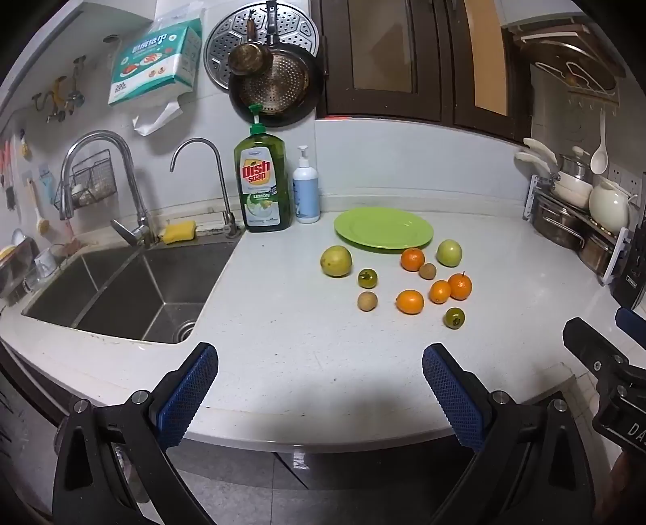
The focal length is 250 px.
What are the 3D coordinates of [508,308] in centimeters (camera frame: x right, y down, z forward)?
(30.1, 5.4, 31.1)

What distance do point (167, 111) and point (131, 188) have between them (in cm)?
22.8

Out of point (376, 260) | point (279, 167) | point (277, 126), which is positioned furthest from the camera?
point (277, 126)

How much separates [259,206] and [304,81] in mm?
315

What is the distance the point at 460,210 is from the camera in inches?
25.26

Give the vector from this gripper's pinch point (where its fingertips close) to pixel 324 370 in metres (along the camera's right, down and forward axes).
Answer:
(0.006, 0.071, 0.127)

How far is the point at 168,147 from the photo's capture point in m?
0.54

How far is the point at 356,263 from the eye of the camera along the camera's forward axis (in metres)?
0.43

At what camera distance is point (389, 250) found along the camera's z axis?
471mm

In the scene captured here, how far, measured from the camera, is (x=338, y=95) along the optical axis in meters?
0.54

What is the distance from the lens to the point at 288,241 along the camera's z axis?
520mm

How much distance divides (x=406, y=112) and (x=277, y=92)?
0.36 metres

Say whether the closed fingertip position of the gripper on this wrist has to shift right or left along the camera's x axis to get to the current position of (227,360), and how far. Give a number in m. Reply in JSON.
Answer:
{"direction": "left", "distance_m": 0.110}

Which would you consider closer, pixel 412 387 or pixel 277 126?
pixel 412 387

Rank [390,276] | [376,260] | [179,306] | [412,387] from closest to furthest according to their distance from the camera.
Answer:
1. [412,387]
2. [390,276]
3. [376,260]
4. [179,306]

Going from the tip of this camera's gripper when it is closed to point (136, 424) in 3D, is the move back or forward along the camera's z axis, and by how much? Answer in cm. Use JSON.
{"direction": "back", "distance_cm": 8.1}

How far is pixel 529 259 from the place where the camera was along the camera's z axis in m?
0.43

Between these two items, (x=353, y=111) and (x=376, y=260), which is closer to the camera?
(x=376, y=260)

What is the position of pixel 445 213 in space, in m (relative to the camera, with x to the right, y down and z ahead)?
(0.365, -0.177, 0.640)

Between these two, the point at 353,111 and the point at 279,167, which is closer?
the point at 279,167

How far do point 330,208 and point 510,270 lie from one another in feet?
1.55

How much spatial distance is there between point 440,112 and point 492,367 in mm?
683

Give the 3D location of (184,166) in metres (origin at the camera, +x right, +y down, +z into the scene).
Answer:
(-0.383, -0.304, 0.577)

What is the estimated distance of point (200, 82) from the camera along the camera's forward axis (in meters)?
0.44

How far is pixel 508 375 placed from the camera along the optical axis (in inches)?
8.53

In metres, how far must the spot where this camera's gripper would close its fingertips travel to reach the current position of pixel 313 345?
0.17

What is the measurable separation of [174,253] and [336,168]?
0.49 metres
